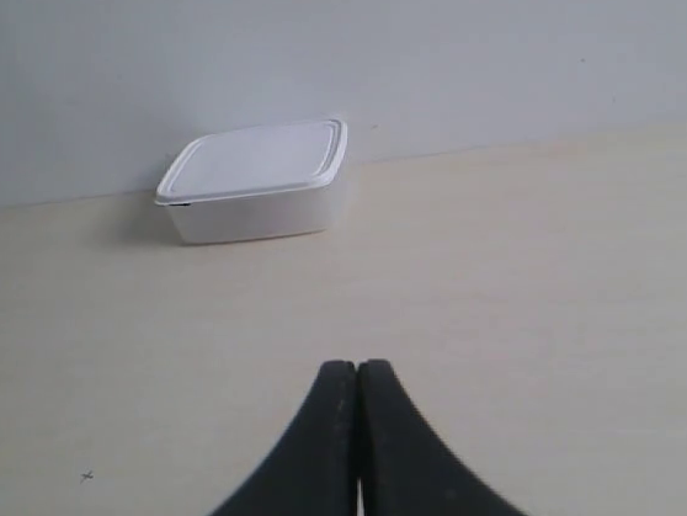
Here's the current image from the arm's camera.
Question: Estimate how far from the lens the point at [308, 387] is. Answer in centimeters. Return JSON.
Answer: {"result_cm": 45.5}

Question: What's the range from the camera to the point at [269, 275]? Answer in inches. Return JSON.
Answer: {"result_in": 22.7}

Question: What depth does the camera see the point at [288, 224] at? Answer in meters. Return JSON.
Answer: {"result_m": 0.606}

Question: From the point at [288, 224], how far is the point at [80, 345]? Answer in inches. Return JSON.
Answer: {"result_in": 8.6}

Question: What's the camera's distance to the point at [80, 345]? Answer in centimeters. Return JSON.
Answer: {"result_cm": 54.8}

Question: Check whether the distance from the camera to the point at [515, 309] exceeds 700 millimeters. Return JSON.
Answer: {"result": false}

